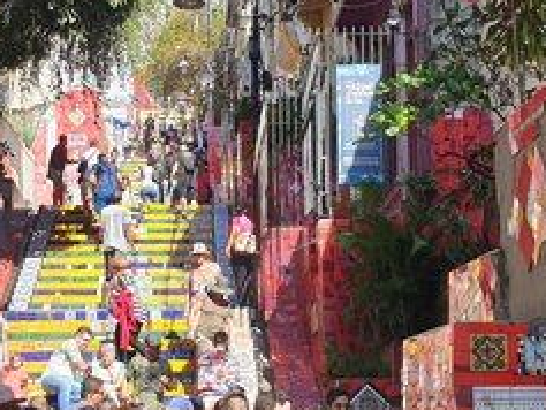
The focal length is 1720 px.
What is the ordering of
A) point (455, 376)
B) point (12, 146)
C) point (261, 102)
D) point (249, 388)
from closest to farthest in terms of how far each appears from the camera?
point (455, 376)
point (249, 388)
point (261, 102)
point (12, 146)

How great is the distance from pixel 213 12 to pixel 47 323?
44.8 m

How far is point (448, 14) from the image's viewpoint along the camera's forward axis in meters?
16.3

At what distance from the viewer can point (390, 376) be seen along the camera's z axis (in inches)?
700

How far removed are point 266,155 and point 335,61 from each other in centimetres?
699

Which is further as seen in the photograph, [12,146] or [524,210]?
[12,146]

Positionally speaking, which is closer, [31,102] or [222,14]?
[31,102]

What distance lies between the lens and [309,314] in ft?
72.0

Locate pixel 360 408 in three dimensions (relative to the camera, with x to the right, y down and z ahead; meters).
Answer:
(0.72, 1.69, 14.39)

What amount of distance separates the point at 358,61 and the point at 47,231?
7985 millimetres

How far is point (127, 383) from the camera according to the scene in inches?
800

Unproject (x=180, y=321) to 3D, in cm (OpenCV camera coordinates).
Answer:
(-133, 168, 2479)

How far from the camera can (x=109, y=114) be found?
7533 cm

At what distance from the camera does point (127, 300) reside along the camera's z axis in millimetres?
22420

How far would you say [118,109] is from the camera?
7822cm

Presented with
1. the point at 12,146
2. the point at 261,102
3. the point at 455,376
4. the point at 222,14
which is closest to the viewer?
the point at 455,376

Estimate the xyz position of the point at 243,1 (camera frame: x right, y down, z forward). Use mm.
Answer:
(-828, -5573, 47161)

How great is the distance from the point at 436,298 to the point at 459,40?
9.52ft

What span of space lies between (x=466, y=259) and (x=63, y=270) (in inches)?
504

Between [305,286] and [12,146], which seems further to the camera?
[12,146]

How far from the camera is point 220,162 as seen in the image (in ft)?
159

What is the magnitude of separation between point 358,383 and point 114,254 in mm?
10791

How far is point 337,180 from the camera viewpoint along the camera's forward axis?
2389 cm
